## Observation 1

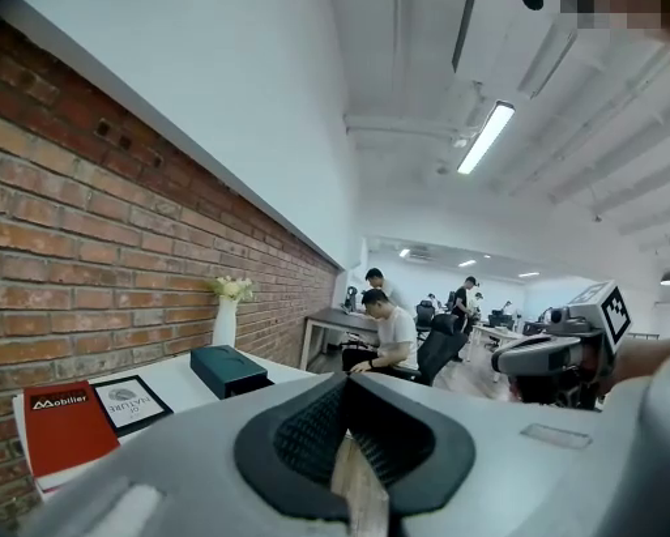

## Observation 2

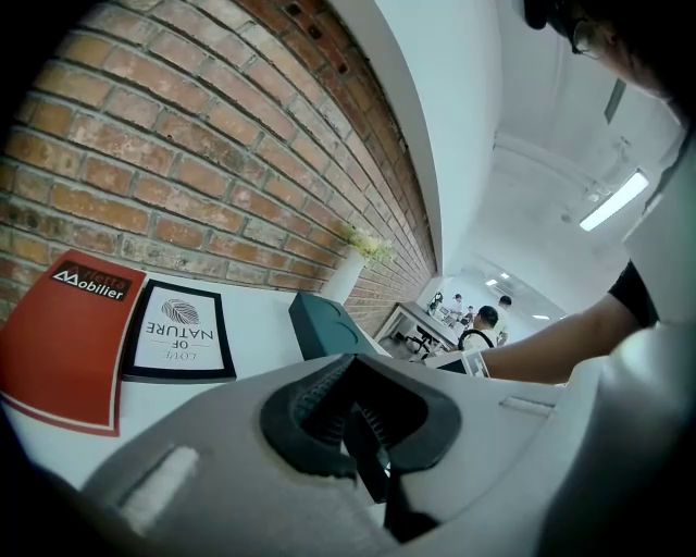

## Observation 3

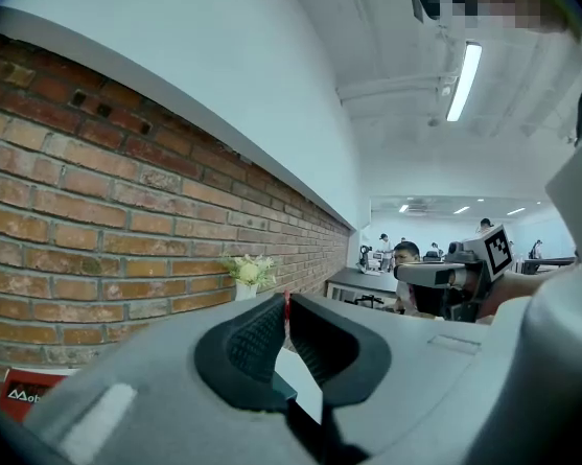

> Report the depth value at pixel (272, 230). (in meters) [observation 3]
0.79 meters
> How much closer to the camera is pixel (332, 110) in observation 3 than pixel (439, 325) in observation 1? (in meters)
0.31 meters
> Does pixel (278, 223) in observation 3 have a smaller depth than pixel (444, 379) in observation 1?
yes
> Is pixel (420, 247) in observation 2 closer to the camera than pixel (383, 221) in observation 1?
yes
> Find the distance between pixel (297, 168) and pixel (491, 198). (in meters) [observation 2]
3.62 meters
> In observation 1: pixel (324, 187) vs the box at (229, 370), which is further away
pixel (324, 187)
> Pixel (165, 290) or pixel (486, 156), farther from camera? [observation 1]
pixel (486, 156)
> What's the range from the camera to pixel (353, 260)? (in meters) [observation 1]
3.58 meters
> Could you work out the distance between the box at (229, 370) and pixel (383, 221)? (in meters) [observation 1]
3.36 meters
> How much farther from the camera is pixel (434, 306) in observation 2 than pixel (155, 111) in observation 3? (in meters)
2.47 meters
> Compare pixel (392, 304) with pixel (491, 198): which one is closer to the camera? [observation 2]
pixel (392, 304)
